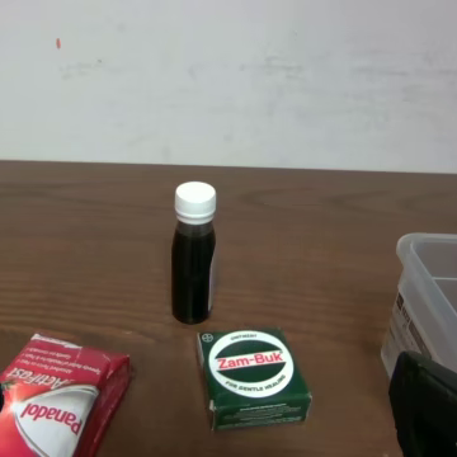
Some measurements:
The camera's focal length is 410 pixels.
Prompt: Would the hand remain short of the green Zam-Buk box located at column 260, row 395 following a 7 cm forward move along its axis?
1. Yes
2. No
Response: 1

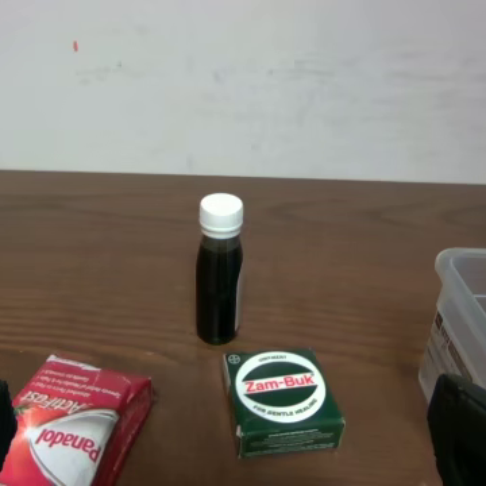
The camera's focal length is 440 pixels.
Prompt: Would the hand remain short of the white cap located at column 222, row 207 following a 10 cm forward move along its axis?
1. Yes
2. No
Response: 1

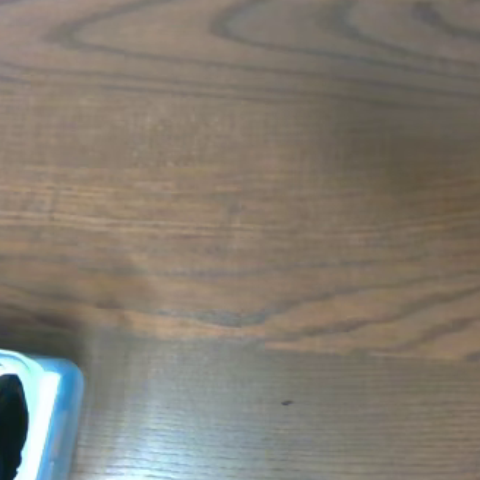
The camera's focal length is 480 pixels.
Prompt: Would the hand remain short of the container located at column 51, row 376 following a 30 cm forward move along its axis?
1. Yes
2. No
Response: 2

